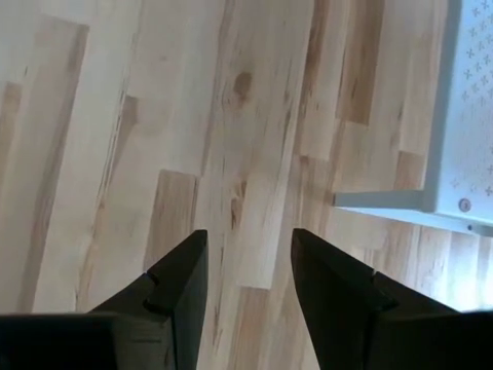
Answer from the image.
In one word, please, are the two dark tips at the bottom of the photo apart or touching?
Apart
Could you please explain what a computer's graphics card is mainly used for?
A graphics card is mainly used to produce the images shown on a computer's display.
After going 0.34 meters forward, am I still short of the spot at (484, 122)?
No
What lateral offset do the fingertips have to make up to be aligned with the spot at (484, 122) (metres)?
Right: 0.181 meters
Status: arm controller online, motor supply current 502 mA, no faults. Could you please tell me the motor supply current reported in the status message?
The reported motor supply current is 502 mA.
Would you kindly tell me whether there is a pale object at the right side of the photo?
Yes, there is a pale object at the right side of the photo.
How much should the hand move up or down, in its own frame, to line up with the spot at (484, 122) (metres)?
Up: 0.014 meters
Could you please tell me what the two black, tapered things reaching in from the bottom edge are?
Gripper fingers
